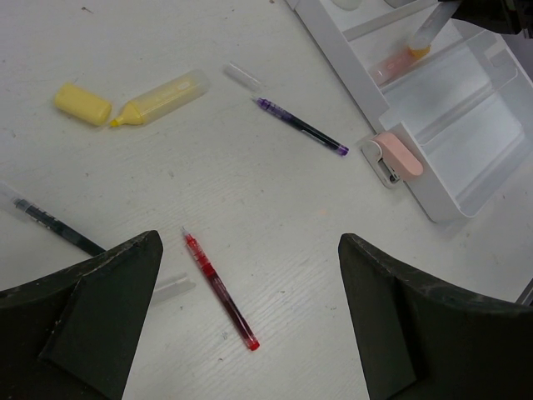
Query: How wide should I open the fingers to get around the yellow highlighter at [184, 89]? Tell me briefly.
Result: Best guess: 2.8 cm.
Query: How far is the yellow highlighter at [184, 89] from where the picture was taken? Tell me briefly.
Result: Around 32.1 cm.
